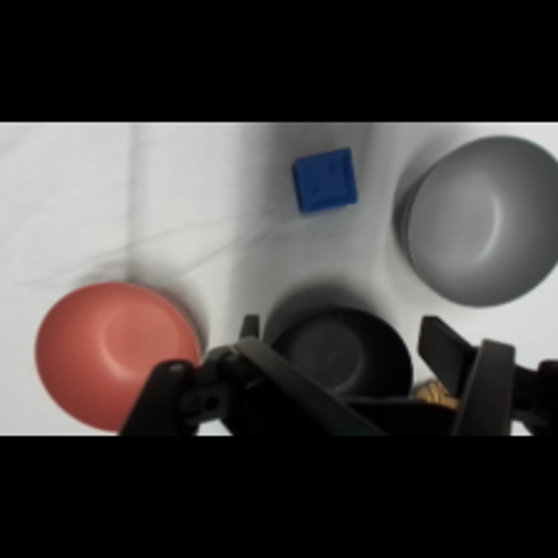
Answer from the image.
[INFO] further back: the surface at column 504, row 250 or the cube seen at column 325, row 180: the surface at column 504, row 250
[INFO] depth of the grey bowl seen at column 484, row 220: 14.6 inches
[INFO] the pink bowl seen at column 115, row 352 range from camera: 15.1 inches
